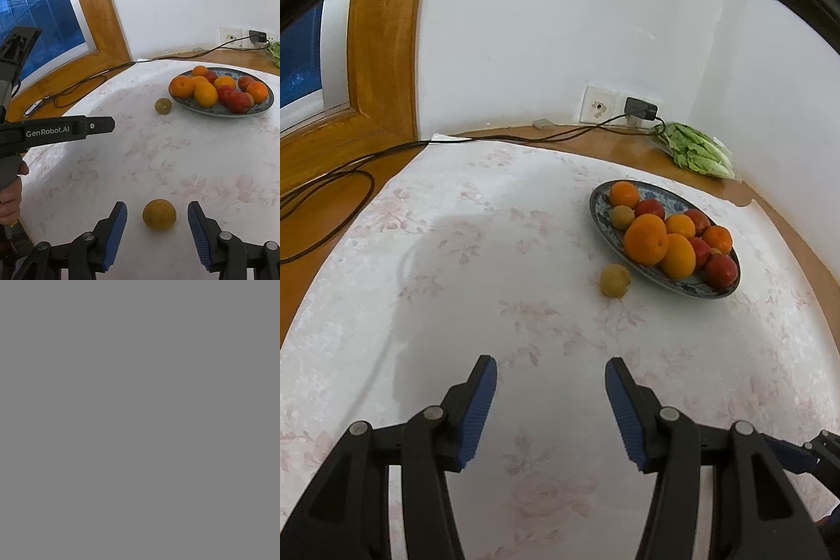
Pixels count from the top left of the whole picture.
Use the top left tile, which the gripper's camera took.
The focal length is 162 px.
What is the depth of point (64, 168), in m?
0.21
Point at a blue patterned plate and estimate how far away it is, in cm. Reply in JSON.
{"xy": [266, 104], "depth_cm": 18.7}
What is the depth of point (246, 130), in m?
0.18
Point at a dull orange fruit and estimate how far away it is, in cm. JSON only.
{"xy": [159, 214], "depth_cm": 12.1}
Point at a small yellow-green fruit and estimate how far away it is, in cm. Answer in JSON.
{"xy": [162, 105], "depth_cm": 22.1}
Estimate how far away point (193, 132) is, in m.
0.20
